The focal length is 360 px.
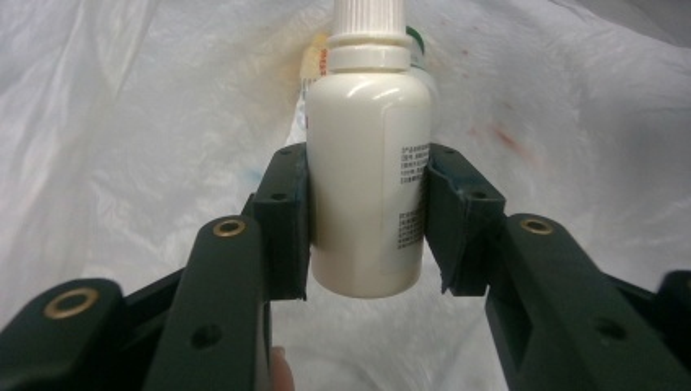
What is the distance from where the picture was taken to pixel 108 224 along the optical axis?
0.164 metres

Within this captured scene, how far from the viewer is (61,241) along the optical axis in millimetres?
160

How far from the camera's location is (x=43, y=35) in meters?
0.234

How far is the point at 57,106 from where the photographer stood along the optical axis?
0.203m

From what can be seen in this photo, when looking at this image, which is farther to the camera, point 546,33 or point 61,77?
point 546,33

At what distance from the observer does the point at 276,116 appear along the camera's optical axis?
0.209m

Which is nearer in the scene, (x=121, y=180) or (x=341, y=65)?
(x=341, y=65)

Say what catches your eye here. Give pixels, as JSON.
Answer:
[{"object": "small white bottle", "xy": [370, 196]}]

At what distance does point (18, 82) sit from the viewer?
216 millimetres

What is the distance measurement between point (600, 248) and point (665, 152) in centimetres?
9.6

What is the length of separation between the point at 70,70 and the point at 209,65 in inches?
3.28

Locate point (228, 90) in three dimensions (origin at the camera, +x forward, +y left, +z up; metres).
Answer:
(0.218, 0.072, 0.065)

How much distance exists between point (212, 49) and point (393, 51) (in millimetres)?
204

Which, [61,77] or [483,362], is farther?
[61,77]

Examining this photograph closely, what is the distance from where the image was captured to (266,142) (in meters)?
0.197

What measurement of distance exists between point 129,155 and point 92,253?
55mm

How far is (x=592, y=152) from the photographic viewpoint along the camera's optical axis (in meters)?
0.213

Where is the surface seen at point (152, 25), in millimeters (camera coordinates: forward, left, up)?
(248, 137, 121)
